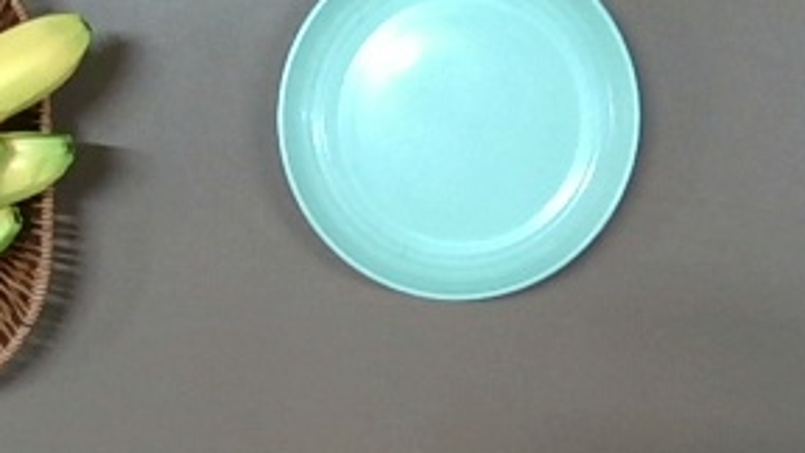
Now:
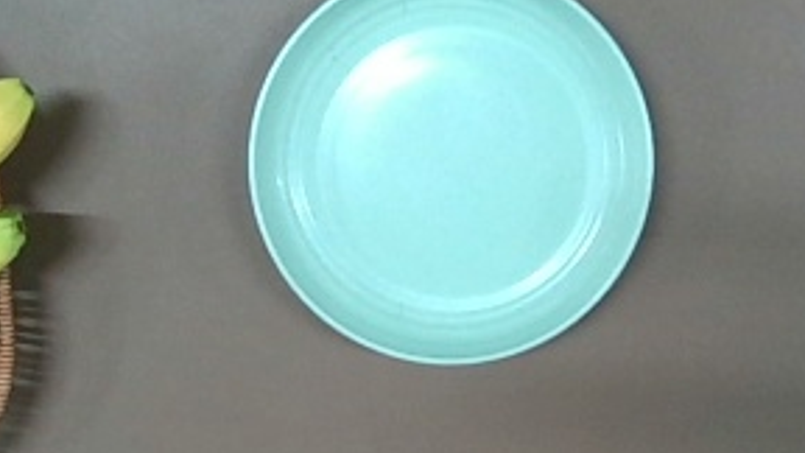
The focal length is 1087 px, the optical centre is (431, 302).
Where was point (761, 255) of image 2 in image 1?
[731, 221]
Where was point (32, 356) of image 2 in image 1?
[65, 275]
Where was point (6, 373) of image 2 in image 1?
[43, 285]
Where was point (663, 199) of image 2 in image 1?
[645, 165]
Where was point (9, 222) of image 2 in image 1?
[61, 142]
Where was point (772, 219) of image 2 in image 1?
[743, 188]
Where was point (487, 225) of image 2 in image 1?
[487, 177]
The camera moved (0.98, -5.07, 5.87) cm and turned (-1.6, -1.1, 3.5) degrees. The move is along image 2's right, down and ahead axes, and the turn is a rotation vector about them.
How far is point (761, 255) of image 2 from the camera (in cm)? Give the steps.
Same point in image 1: (731, 221)
Lens distortion: small
With the camera's turn undone = (731, 221) rotated by (1.6, 1.1, -3.5) degrees = (748, 171)
Parallax in y = 171 − 255 = -84 px
Pixels from centre = 171 − 302 = -131 px
Depth = (focal length × move down − pixels from centre × move ahead) ÷ parallax = (1087 × (-5.07) − (-131) × 5.87) ÷ (-84) = (-5511.09 − (-768.97)) ÷ (-84) = -4742.12 ÷ (-84) = 56.5 cm
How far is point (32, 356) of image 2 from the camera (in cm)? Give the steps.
Same point in image 1: (65, 275)
Lens distortion: small
With the camera's turn undone = (65, 275) rotated by (1.6, 1.1, -3.5) degrees = (86, 267)
Parallax in y = 267 − 356 = -89 px
Pixels from centre = 267 − 302 = -35 px
Depth = (focal length × move down − pixels from centre × move ahead) ÷ parallax = (1087 × (-5.07) − (-35) × 5.87) ÷ (-89) = (-5511.09 − (-205.45)) ÷ (-89) = -5305.64 ÷ (-89) = 59.6 cm
